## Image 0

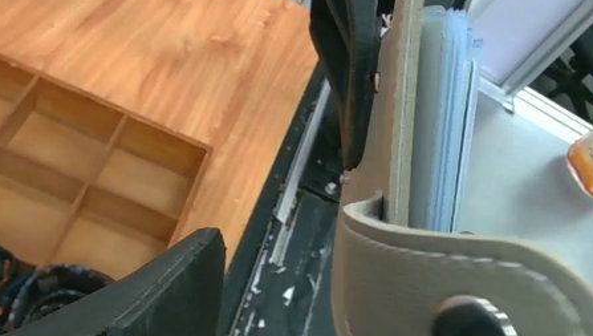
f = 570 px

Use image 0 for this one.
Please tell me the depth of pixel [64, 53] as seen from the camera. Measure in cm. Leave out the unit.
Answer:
61.7
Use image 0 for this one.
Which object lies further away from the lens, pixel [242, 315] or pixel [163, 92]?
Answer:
pixel [163, 92]
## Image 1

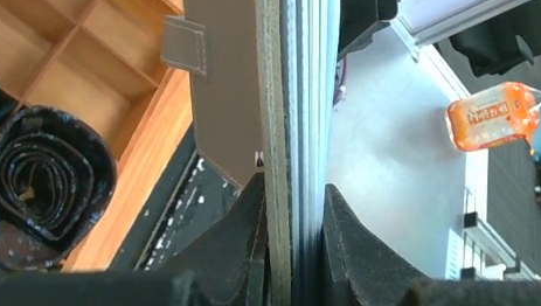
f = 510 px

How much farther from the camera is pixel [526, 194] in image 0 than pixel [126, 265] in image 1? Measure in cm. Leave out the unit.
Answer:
36.9
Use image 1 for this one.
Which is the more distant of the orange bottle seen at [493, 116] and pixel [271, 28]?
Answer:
orange bottle seen at [493, 116]
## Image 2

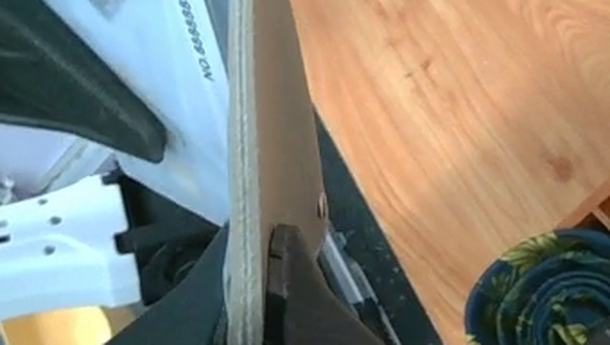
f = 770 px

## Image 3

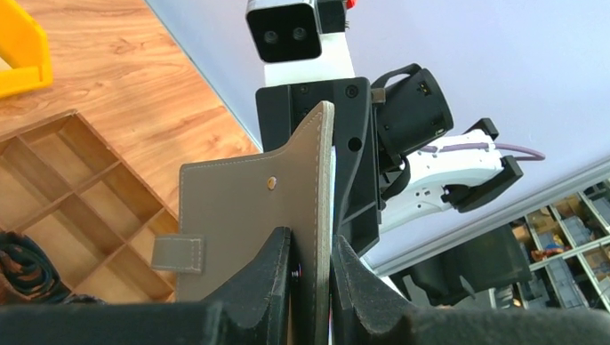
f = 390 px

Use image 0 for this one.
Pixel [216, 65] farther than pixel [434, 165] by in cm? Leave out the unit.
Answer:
60.9
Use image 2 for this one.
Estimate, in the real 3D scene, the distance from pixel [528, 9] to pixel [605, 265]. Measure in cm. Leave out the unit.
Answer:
19.7
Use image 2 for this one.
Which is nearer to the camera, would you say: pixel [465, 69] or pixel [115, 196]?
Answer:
pixel [115, 196]
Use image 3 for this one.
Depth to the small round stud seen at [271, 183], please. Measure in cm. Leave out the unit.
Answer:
14.6
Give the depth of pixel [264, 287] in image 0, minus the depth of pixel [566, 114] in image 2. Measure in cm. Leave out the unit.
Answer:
11.1
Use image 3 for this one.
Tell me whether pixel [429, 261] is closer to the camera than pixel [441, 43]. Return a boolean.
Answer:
False
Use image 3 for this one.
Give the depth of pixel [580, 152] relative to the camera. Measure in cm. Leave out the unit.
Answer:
78.6
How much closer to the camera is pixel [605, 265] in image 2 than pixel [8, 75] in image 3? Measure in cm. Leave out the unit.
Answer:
10.4
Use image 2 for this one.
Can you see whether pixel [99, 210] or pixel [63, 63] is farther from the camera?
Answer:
pixel [99, 210]
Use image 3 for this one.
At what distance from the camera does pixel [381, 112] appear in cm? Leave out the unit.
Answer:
31.0
